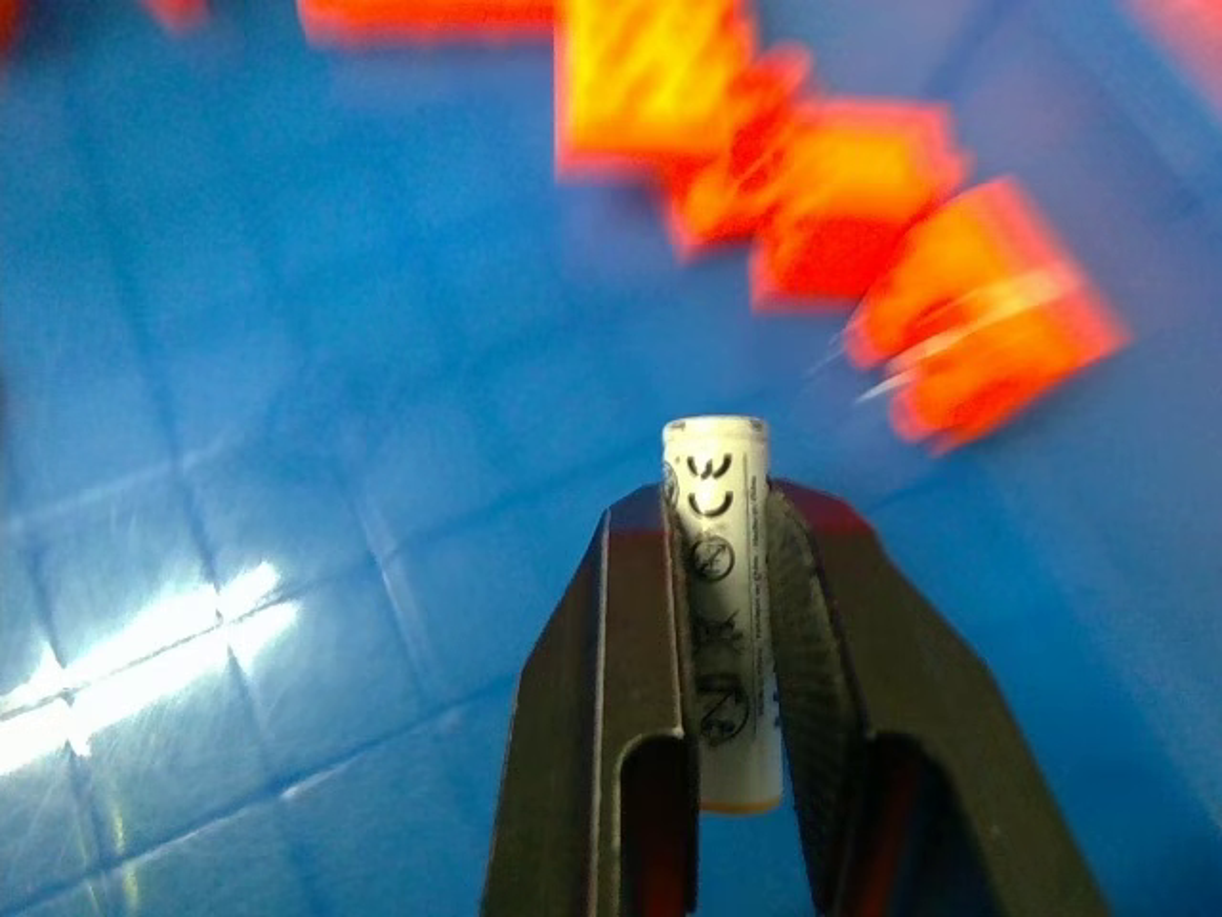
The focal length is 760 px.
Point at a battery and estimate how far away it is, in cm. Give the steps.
Location: (720, 595)
Edges: (713, 418), (732, 813)
Size in pixels = √((732 − 713)² + (813 − 418)²) = 395 px
Physical size ≈ 4.8 cm
Depth = focal length × physical size ÷ size in pixels = 760 × 4.8 ÷ 395 = 9.2 cm
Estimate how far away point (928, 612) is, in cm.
6.8
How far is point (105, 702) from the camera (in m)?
0.118
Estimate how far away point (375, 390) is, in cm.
14.0
